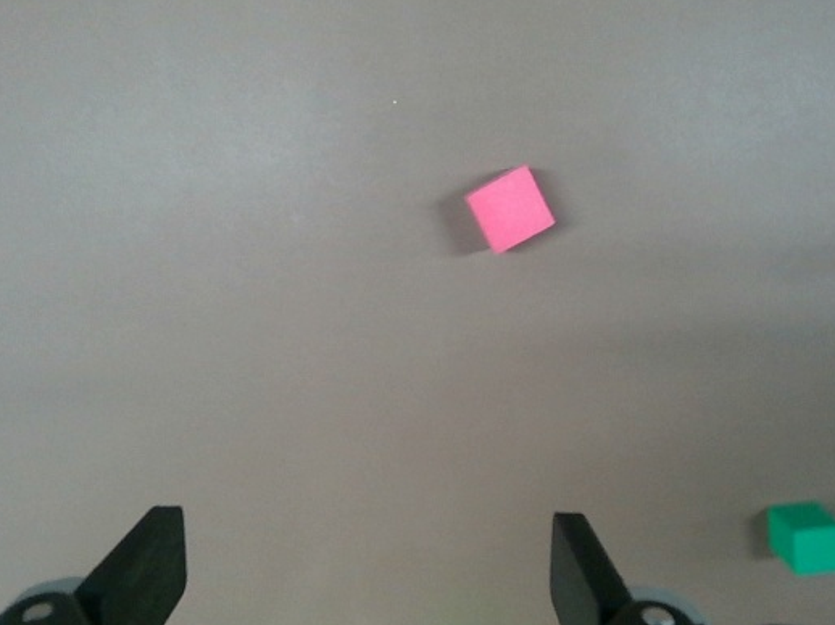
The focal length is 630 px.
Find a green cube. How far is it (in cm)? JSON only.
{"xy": [806, 537], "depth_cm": 61.4}
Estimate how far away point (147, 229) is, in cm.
63.2
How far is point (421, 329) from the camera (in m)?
0.640
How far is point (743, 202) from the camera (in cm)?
60.0
